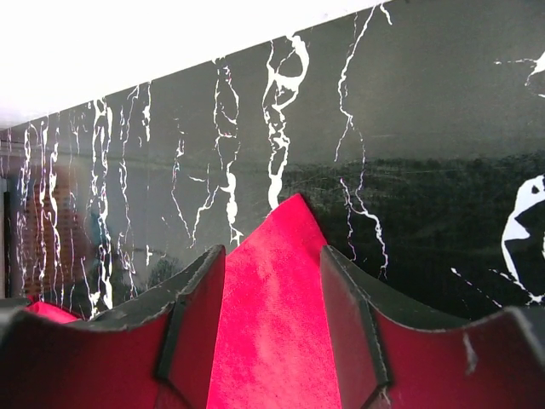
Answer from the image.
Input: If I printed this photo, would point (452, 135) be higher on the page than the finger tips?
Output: yes
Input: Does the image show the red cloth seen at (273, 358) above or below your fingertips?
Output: below
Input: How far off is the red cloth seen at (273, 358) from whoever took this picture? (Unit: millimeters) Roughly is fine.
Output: 174
